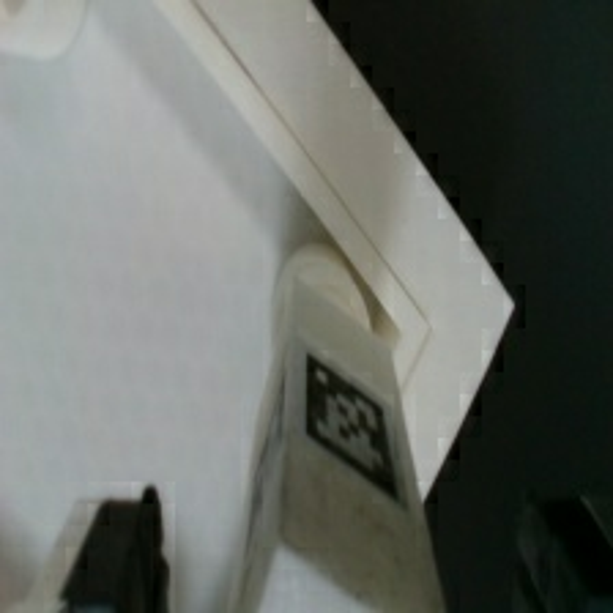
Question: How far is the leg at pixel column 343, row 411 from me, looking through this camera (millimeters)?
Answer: That's 97 millimeters.

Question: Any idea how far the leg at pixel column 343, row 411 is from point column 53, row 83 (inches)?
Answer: About 4.8 inches apart.

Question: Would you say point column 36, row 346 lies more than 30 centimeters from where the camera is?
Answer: Nope.

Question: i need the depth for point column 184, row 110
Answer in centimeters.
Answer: Roughly 15.2 centimeters.

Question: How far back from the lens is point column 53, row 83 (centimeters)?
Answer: That's 14.7 centimeters.

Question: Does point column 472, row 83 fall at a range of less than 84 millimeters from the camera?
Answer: Nope.

